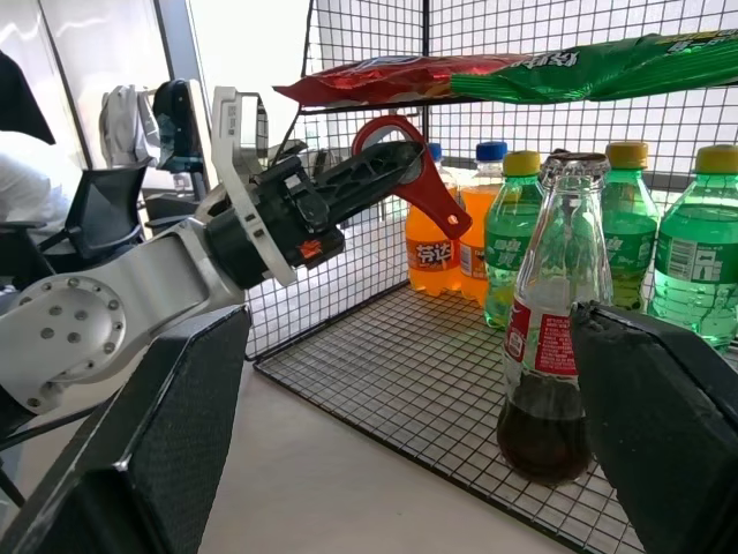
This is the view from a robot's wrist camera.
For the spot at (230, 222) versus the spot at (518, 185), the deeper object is the spot at (518, 185).
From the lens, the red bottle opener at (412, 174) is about 26.6 centimetres away.
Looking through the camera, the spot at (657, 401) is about 6.8 centimetres away.
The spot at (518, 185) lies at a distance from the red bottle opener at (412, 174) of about 13.4 centimetres.
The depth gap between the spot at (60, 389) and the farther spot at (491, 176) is 19.0 centimetres.
